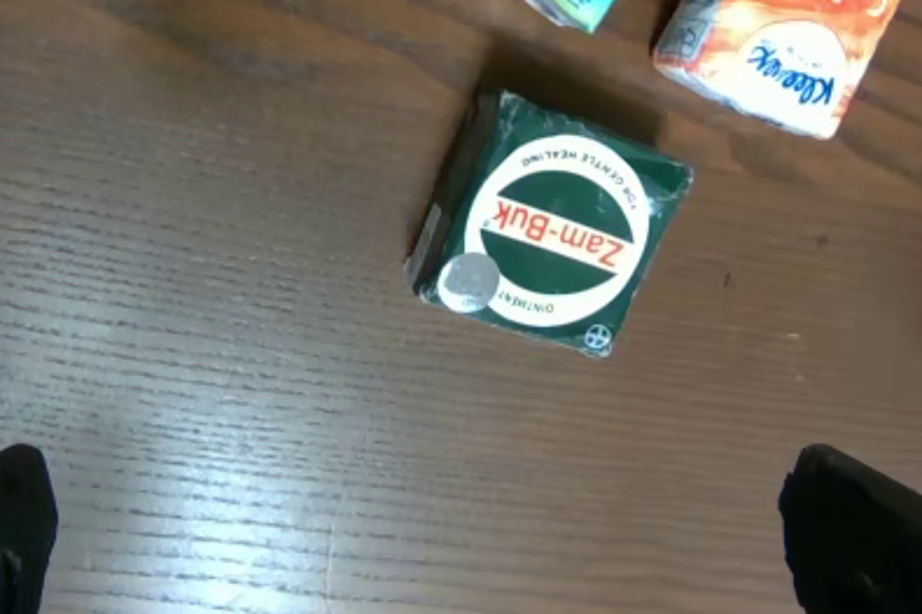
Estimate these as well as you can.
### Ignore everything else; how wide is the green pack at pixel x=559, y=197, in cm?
Approximately 6.4 cm.

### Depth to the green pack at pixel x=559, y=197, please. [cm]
Approximately 20.6 cm.

